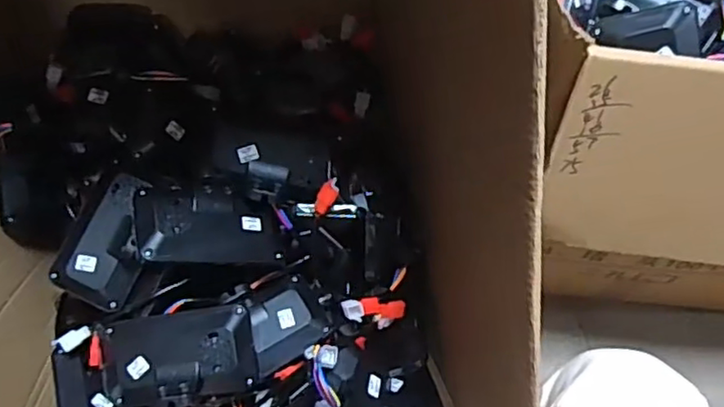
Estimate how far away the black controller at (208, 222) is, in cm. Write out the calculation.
Edge pixels: (133, 225), (279, 229)
True size ≈ 15.6 cm
Size in pixels = √((279 − 133)² + (229 − 225)²) = 146 px
Focal length ≈ 640 px
Depth = focal length × true size ÷ size in pixels = 640 × 15.6 ÷ 146 = 68.4 cm
